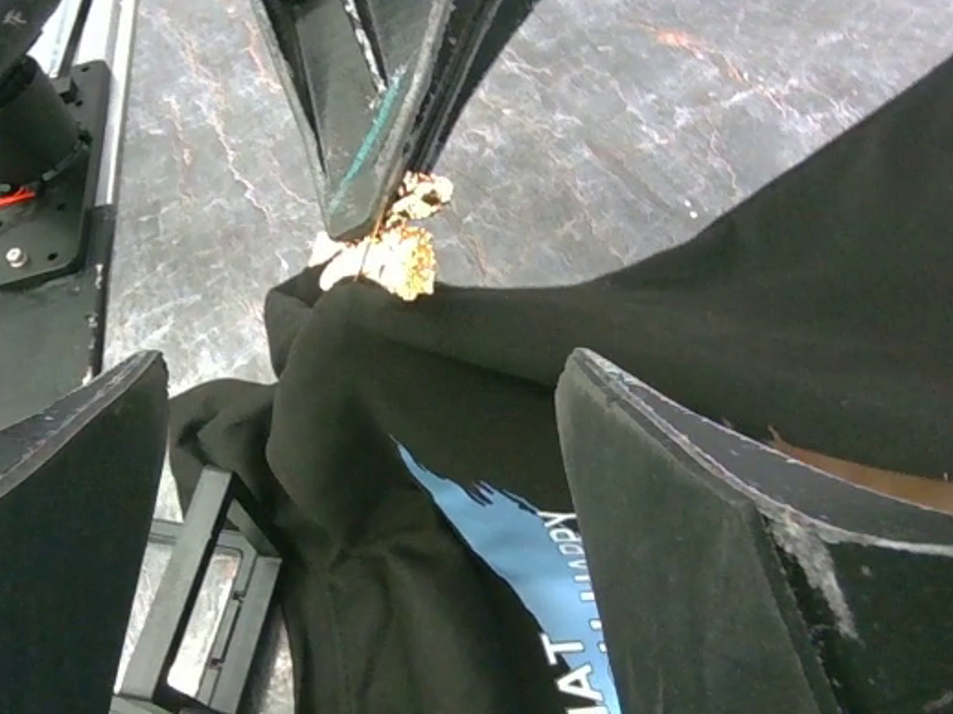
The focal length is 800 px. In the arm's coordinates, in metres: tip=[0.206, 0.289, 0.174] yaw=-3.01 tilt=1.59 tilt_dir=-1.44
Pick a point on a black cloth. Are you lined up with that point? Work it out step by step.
Black cloth: at (907, 295)
Spot straight below the gripper: (459, 624)
Gap right in the picture ≈ 0.184 m
Gap up in the picture ≈ 0.110 m
Picture right, in the arm's axes = (cos(yaw), sin(yaw)) = (cos(-3.01), sin(-3.01)) = (-0.991, -0.131)
Picture up, in the arm's axes = (-sin(yaw), cos(yaw)) = (0.131, -0.991)
Move = gap right × picture right + gap up × picture up = 0.184 × (-0.991, -0.131) + 0.110 × (0.131, -0.991) = (-0.168, -0.133) m
Goal = tip + move = (0.206, 0.289) + (-0.168, -0.133) = (0.038, 0.156) m
Distance to move = √((-0.168)² + (-0.133)²) = 0.214 m
Lined up (within 0.02 m)? 0.214 ≥ 0.02, so no
